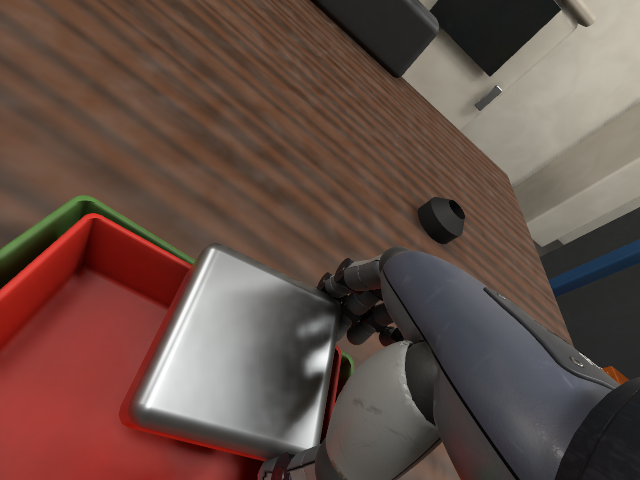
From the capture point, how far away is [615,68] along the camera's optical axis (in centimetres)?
349.5

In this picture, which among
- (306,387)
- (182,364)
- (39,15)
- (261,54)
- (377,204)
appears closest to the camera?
(182,364)

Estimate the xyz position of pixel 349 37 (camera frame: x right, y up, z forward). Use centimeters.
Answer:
(8.5, 58.3, 94.9)

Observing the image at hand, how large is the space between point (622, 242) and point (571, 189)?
174.1 cm

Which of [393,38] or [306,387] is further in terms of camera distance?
[393,38]

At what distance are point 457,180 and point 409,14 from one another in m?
0.465

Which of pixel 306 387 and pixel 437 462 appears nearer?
pixel 306 387

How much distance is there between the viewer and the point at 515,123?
405.4 centimetres

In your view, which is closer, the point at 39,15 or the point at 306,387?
the point at 306,387

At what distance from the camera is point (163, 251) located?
0.195 meters

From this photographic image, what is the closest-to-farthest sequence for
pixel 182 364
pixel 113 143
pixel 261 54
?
pixel 182 364 < pixel 113 143 < pixel 261 54

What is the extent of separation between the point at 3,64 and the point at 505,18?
278.2cm

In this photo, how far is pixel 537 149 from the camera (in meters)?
4.188

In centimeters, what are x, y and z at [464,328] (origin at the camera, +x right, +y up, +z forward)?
(3.8, -2.3, 8.7)

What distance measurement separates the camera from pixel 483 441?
0.068 m

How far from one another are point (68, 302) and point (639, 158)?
4.526m

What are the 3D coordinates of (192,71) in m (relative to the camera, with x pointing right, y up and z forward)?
(-0.162, 0.214, 0.420)

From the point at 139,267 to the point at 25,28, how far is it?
0.930 ft

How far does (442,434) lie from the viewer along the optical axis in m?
0.079

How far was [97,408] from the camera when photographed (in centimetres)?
18.3

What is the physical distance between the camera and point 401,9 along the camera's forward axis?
0.869 metres

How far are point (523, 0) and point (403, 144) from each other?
223.3 cm

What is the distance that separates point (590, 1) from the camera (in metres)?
3.212
